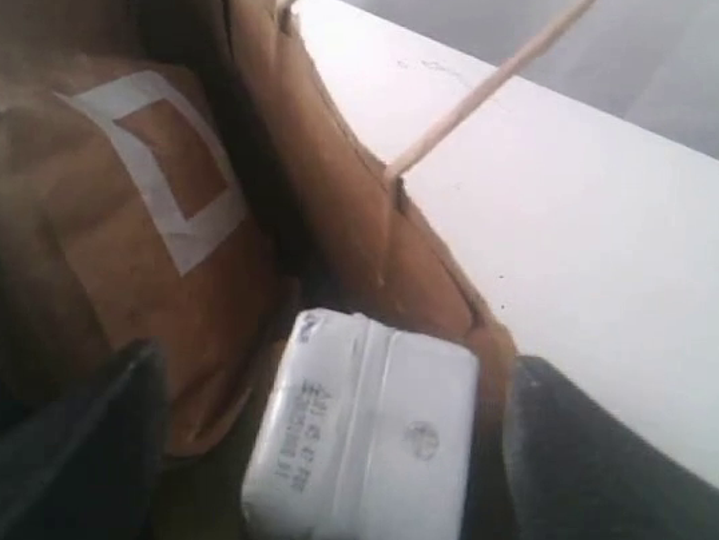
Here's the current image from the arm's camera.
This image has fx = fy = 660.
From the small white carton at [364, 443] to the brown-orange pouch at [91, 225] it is 9.9 cm.
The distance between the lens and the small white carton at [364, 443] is 14.2 cm.
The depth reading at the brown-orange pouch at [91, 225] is 18.3 cm.
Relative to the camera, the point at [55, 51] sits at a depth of 20.8 cm.
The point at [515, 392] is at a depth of 10.8 cm.
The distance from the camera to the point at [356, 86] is 51.2 cm.
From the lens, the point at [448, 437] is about 14.5 cm away.
